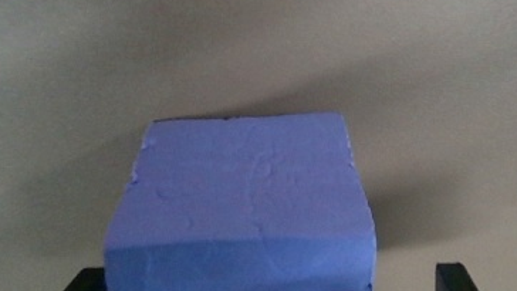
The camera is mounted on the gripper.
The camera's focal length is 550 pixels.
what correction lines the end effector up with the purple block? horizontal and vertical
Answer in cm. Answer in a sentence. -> Translate 0.4 cm left and 3.2 cm up.
